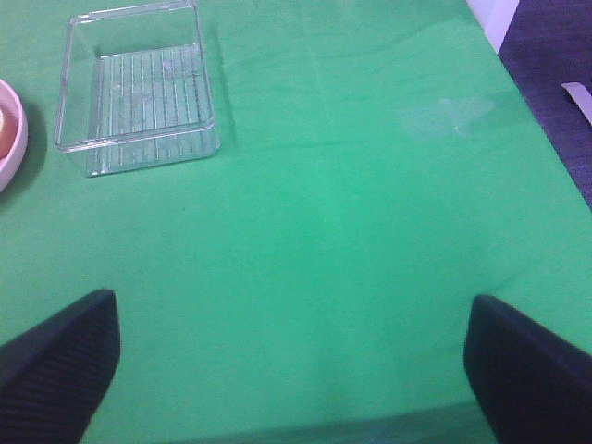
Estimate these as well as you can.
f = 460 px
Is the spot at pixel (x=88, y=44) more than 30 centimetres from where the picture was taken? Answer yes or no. Yes
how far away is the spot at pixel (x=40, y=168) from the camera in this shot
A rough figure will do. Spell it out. Forty-three centimetres
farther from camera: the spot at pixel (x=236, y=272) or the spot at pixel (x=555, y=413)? The spot at pixel (x=236, y=272)
